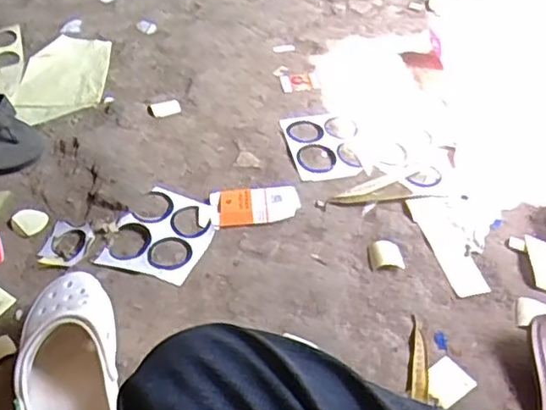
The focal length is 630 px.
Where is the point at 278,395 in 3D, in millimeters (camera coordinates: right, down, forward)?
(3, 125, 412)

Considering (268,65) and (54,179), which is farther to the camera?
(268,65)

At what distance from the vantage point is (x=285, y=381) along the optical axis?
1.372 ft

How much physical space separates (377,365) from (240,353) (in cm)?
29.4

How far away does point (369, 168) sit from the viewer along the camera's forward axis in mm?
913

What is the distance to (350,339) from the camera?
70.8cm

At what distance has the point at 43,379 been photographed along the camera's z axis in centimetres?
64.4

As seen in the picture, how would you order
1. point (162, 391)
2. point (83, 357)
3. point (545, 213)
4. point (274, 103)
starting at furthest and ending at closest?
point (274, 103)
point (545, 213)
point (83, 357)
point (162, 391)

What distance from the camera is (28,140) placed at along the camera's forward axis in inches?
38.00

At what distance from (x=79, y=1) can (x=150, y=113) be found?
0.46 metres

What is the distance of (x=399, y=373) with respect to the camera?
2.244ft

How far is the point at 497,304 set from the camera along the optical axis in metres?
0.76

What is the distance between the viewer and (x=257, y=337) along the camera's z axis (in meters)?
0.45

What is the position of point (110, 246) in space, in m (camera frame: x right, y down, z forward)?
(-0.216, 0.056, 0.824)

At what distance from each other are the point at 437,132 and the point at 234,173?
1.064ft

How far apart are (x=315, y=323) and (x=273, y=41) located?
1.996 feet

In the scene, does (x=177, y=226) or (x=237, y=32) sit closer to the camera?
(x=177, y=226)

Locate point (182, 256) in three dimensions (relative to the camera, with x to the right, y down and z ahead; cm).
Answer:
(-11.5, 6.5, 78.9)

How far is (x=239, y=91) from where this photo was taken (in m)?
1.03

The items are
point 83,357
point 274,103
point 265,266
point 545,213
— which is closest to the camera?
point 83,357

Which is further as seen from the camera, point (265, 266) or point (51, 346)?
point (265, 266)

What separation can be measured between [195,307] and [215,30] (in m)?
0.61

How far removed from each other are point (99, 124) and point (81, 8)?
1.356ft
